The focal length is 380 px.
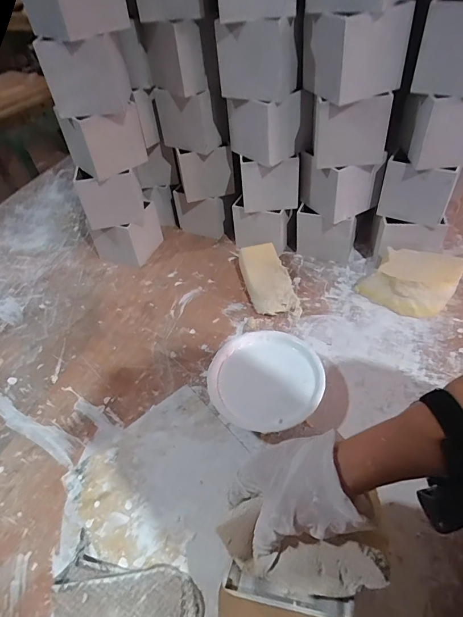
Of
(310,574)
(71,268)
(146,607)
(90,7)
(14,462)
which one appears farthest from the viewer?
(71,268)

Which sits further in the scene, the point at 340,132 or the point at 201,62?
the point at 201,62

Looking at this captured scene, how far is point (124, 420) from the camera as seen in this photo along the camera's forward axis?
61.1 centimetres

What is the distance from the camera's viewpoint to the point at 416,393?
1.925 feet

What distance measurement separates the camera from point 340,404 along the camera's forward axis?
0.582 metres

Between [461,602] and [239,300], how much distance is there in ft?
1.775

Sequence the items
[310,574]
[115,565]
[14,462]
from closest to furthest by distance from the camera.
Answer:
1. [310,574]
2. [115,565]
3. [14,462]

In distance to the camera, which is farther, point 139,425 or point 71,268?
point 71,268

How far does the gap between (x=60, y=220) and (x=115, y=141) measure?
1.393ft

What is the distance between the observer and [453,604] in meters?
0.416

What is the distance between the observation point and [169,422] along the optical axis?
596 millimetres

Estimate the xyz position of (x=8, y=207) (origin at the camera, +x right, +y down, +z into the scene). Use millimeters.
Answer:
(-652, -296, 1101)

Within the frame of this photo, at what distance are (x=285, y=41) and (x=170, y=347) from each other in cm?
54.6

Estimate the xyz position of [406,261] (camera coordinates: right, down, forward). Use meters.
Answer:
(0.314, -0.085, 0.676)

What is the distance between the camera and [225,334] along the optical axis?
713 millimetres

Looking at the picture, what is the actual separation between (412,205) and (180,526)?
2.086 feet

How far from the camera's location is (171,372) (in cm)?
66.1

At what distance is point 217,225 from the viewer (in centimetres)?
91.6

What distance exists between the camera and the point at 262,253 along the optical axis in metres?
0.770

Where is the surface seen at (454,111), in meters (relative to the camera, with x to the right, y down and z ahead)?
(0.320, -0.283, 0.541)

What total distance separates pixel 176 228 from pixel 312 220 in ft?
1.174

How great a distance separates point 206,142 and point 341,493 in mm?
682
